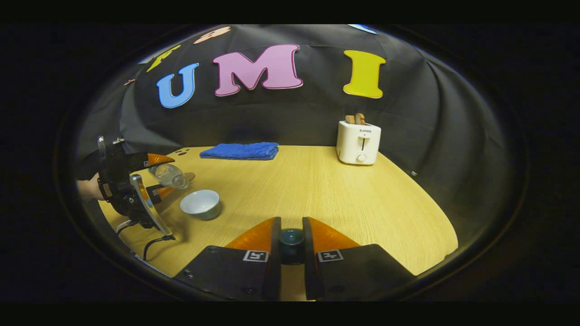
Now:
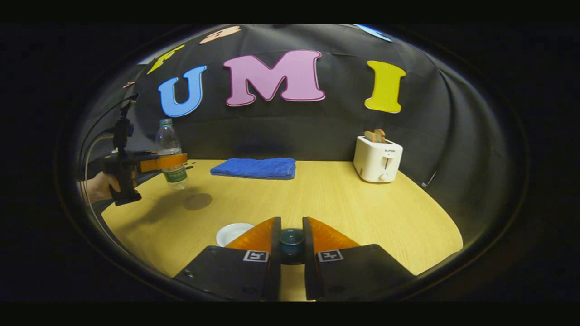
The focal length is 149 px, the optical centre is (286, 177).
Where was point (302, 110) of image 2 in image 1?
[282, 97]
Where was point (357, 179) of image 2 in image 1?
[335, 161]
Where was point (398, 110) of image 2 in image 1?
[379, 95]
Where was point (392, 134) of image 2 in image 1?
[375, 119]
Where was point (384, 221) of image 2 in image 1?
[353, 197]
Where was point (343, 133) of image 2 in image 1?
[325, 119]
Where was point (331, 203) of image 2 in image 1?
[302, 179]
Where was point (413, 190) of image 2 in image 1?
[396, 175]
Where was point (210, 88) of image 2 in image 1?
[201, 82]
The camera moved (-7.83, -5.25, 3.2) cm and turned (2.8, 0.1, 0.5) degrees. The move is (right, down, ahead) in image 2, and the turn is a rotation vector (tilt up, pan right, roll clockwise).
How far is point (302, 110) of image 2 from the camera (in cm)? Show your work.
Same point in image 1: (282, 97)
Lens distortion: too large to triangulate
Depth ≈ 51.5 cm
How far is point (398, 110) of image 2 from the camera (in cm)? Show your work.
Same point in image 1: (379, 95)
Lens distortion: too large to triangulate
Depth ≈ 43.5 cm
